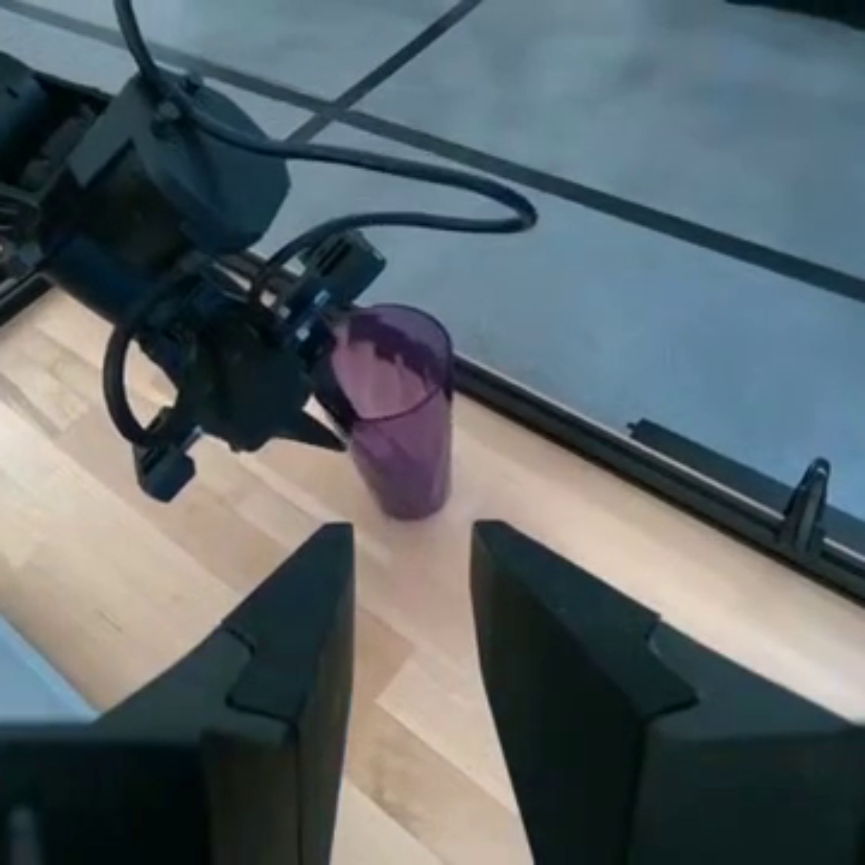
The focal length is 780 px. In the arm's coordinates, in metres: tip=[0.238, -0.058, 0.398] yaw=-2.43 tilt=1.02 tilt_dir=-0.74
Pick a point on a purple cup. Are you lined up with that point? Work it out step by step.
Purple cup: pixel (392, 356)
Spot straight below the gripper: below the picture
Offset right in the picture ≈ -0.038 m
Offset up in the picture ≈ 0.298 m
Picture right, in the arm's axes = (cos(yaw), sin(yaw)) = (cos(-2.43), sin(-2.43)) = (-0.757, -0.653)
Picture up, in the arm's axes = (-sin(yaw), cos(yaw)) = (0.653, -0.757)
Move = offset right × picture right + offset up × picture up = -0.038 × (-0.757, -0.653) + 0.298 × (0.653, -0.757) = (0.223, -0.201) m
New position = tip + move = (0.238, -0.058) + (0.223, -0.201) = (0.461, -0.259) m
Length of the move = √(0.223² + (-0.201)²) = 0.300 m
Lined up (within 0.02 m)? 0.300 ≥ 0.02, so no
